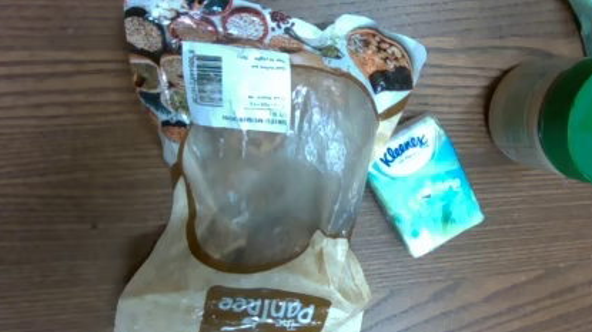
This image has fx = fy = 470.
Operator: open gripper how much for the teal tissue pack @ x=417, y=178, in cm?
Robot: 5.3
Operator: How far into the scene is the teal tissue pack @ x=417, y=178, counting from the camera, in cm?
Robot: 27.5
